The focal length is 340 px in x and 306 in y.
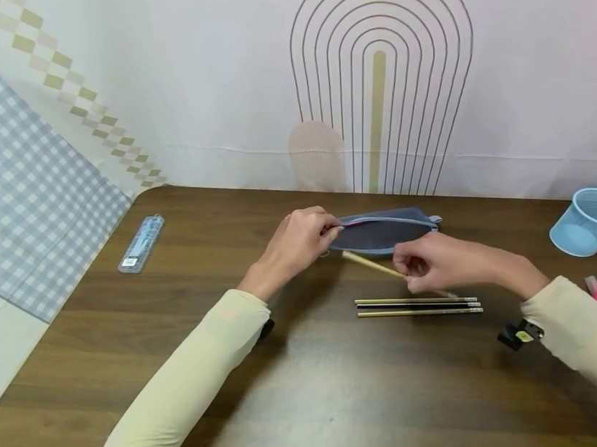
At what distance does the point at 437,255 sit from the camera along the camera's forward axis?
374 mm

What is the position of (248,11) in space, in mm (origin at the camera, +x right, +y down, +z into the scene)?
(-59, -285, 433)

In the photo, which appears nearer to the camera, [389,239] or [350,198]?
[389,239]

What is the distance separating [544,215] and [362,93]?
0.444 metres

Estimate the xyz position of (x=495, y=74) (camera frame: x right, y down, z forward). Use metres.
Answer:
(0.263, -0.223, 0.425)

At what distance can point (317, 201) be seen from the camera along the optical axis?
0.695 metres

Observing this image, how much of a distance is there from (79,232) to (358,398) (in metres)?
0.517

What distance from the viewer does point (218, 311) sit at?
415 mm

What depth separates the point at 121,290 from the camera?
1.968 ft

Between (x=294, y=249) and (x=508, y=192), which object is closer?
(x=294, y=249)

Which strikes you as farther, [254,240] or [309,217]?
[254,240]

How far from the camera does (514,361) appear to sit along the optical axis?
43.1cm

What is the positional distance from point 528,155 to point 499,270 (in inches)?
12.34

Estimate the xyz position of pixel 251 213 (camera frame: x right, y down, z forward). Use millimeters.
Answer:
(-88, -22, 696)

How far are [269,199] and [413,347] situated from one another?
41.6 centimetres

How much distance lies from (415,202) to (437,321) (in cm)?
27.0

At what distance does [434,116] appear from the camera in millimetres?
509

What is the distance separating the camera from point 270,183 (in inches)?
28.12

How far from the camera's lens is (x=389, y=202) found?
0.660 metres

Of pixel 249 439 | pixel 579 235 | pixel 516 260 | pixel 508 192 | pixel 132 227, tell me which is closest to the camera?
pixel 516 260

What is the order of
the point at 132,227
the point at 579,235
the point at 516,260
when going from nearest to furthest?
the point at 516,260 < the point at 579,235 < the point at 132,227

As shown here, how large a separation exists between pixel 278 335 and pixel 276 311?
4.4cm

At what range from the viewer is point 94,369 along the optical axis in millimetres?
524
